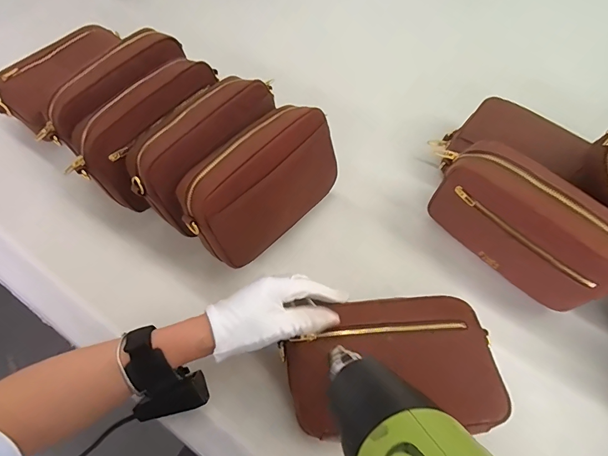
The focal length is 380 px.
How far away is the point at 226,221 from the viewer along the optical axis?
0.396m

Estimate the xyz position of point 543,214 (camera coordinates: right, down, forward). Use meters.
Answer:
(0.221, -0.012, 0.379)

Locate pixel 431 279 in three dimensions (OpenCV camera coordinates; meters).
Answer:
(0.162, 0.067, 0.509)

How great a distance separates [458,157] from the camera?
44.5 centimetres

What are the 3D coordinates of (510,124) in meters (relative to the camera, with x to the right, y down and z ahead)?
(0.250, -0.127, 0.495)

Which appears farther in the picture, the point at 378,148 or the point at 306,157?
the point at 378,148

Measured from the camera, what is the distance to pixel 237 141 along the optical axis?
0.403 metres

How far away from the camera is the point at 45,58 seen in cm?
52.6

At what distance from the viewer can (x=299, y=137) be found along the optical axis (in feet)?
1.380

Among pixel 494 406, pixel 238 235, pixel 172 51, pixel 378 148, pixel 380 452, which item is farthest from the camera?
pixel 378 148

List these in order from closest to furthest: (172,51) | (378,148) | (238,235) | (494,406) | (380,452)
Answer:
(380,452) → (494,406) → (238,235) → (172,51) → (378,148)

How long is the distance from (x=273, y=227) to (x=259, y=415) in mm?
208

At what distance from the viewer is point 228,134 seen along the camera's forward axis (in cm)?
42.5

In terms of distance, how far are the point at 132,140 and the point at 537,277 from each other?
475 mm

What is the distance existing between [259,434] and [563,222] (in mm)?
361

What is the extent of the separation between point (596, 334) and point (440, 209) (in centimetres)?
21.1

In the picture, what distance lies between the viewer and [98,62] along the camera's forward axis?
0.440 metres

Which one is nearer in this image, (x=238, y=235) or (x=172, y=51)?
(x=238, y=235)

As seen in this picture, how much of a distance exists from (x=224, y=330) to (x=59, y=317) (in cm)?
24.1

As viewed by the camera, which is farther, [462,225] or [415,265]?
[415,265]

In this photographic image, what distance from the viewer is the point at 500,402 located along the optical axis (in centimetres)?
35.4

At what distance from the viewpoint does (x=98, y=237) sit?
0.475m

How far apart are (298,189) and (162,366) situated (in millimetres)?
241
